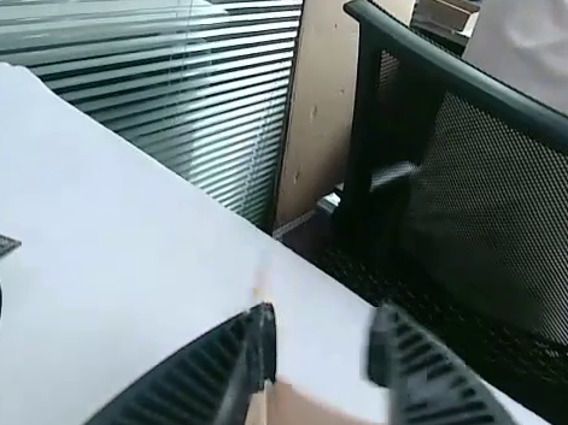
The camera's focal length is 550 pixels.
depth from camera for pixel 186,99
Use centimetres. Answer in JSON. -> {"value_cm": 94.2}
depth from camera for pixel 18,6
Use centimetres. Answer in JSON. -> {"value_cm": 65.3}
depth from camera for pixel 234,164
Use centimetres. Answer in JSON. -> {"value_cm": 112.6}
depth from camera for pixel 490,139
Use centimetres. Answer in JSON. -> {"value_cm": 56.9}
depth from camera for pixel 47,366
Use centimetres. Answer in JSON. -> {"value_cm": 35.3}
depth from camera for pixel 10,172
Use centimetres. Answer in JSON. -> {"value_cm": 49.2}
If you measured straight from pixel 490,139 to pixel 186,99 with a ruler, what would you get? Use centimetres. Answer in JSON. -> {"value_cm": 54.6}
